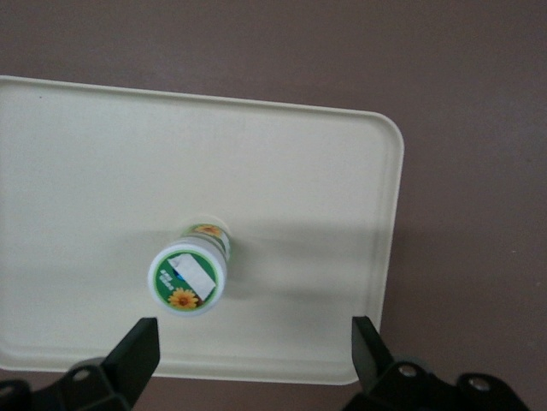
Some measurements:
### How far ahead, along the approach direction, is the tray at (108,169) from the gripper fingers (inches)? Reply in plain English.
To be level with the tray at (108,169), the gripper must still advance 6 in.

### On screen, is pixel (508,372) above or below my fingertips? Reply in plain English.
Pixel (508,372) appears below the fingertips in the frame.

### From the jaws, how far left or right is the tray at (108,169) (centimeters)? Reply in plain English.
To line the gripper up with the tray at (108,169), it needs to move 15 cm to the left.

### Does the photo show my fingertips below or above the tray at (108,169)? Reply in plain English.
The fingertips appear below the tray at (108,169) in the photo.

